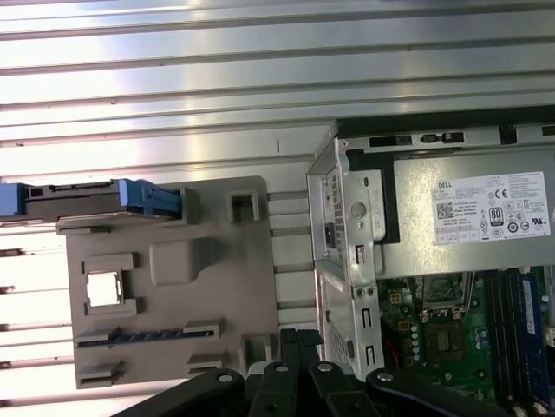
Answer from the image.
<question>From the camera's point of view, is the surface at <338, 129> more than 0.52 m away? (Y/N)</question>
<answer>N</answer>
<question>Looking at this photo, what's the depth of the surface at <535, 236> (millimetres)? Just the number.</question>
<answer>224</answer>
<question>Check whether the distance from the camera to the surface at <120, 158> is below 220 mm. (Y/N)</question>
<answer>N</answer>
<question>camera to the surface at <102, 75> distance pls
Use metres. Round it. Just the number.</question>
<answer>0.38</answer>
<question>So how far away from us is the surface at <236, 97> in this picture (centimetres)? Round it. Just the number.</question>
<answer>38</answer>
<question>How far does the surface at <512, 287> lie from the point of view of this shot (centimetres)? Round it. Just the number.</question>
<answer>36</answer>
